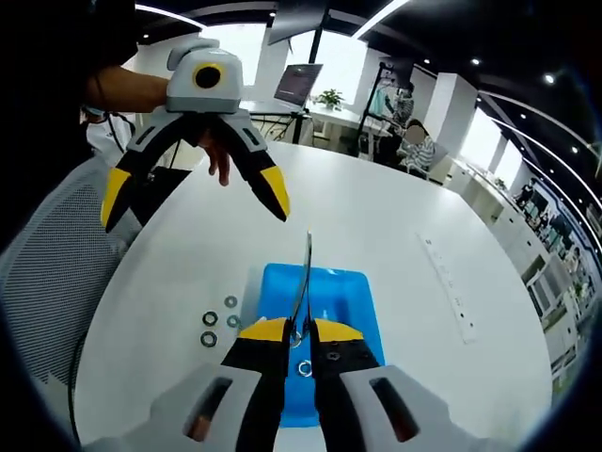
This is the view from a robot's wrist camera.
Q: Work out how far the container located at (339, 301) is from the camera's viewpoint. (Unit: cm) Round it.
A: 25
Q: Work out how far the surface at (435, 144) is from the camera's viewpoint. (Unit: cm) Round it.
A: 170
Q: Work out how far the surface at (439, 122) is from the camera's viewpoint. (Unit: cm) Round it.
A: 278
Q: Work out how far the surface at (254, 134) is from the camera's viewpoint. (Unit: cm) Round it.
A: 18
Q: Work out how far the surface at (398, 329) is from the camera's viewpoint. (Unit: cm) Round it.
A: 23
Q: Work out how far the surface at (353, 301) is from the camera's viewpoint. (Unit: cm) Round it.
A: 23
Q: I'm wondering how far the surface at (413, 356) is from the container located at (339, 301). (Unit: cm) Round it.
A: 14
